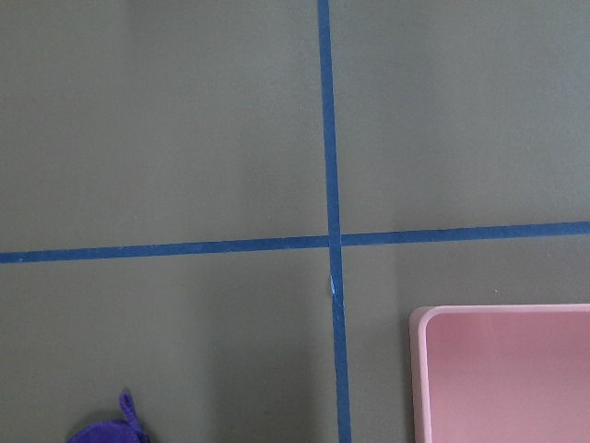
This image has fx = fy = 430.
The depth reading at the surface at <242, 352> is 36.0cm.
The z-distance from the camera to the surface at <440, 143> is 36.0cm.
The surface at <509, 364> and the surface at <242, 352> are 21.3cm apart.
